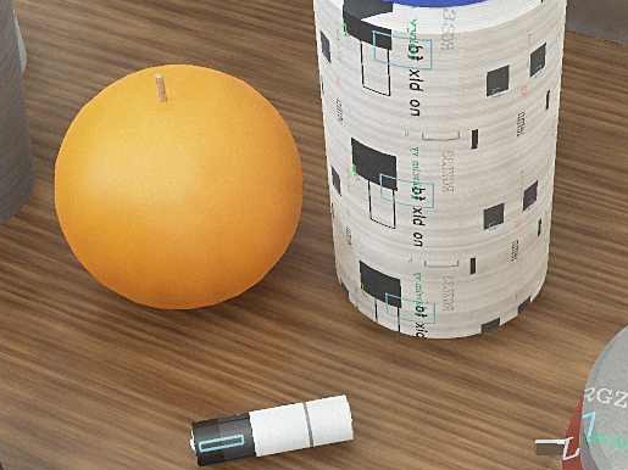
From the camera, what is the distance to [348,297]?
49.6 centimetres

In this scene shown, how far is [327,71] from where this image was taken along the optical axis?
1.403 ft

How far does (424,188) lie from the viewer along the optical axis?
43.2cm

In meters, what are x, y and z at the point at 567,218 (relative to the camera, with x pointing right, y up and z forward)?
(0.092, 0.006, 0.524)

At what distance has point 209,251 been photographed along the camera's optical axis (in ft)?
1.51

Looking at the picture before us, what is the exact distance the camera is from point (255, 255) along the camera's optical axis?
0.47 meters

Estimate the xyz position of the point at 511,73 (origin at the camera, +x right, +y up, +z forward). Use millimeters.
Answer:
(56, 45, 406)

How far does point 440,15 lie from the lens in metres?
0.39

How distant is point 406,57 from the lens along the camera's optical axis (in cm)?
39.8

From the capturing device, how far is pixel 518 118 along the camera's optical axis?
1.378ft

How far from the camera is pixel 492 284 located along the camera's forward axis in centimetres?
46.6

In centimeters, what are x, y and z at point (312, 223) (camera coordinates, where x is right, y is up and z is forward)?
(0.0, 0.4, 53.1)
